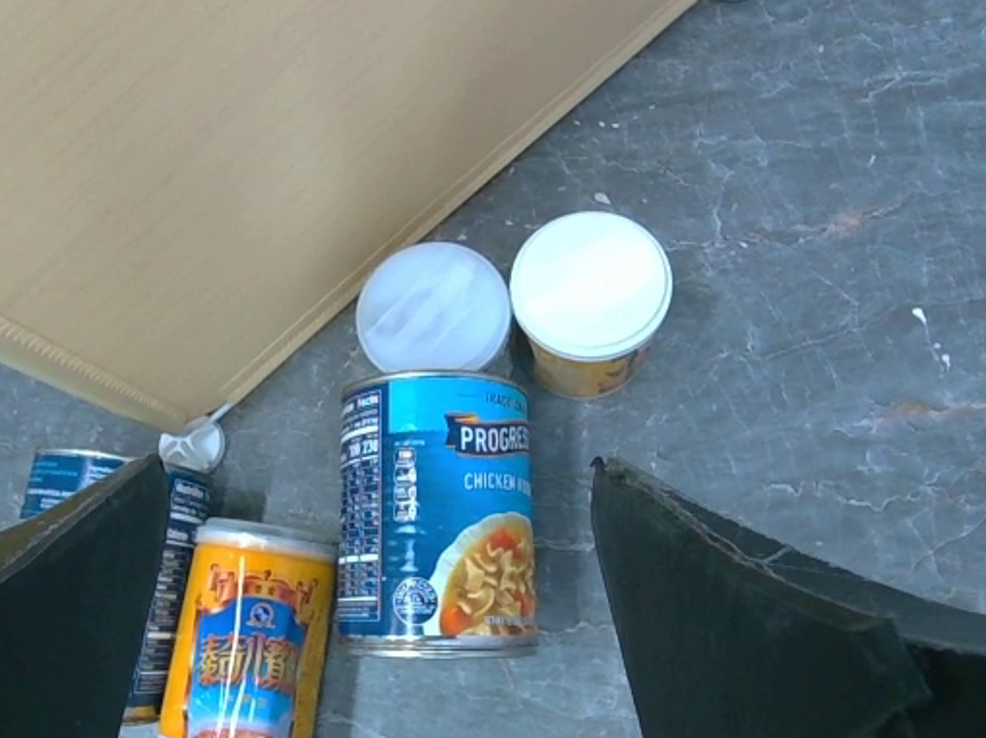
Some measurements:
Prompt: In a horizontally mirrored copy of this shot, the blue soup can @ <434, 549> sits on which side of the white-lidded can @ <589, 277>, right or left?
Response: right

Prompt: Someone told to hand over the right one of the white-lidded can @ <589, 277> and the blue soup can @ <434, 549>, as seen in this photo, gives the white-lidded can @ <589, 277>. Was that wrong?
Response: no

